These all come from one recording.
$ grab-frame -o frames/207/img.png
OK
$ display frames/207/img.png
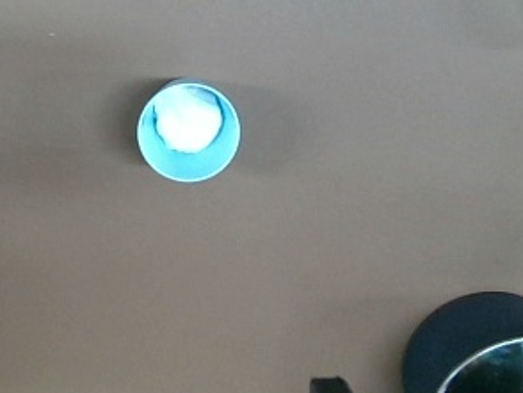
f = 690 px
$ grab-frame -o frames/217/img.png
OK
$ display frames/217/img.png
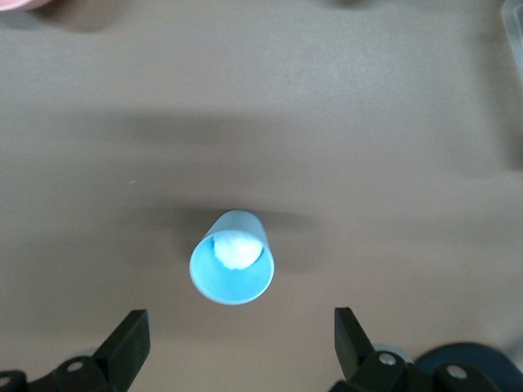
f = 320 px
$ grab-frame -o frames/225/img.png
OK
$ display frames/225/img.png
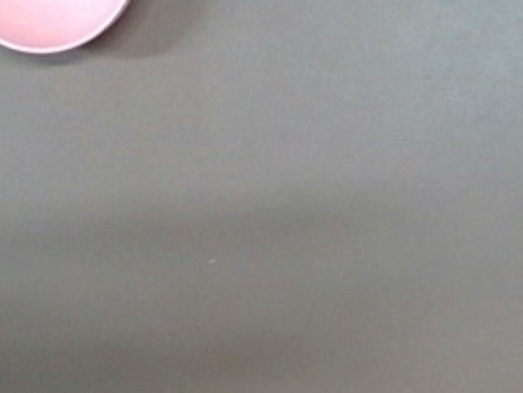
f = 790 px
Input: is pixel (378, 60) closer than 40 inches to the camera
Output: yes
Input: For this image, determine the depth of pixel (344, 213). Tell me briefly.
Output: In this image, the depth of pixel (344, 213) is roughly 22.1 inches.
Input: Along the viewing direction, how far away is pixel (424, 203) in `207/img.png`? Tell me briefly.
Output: The camera sees pixel (424, 203) in `207/img.png` at a depth of 25.2 inches.
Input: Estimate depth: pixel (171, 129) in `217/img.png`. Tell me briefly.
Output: In camera coordinates, pixel (171, 129) in `217/img.png` has a depth of 13.0 inches.
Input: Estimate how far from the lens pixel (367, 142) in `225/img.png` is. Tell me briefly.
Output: Pixel (367, 142) in `225/img.png` appears at a camera distance of 21.8 inches.
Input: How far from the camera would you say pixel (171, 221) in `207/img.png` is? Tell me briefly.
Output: Seen from the camera, pixel (171, 221) in `207/img.png` lies at a depth of 24.4 inches.
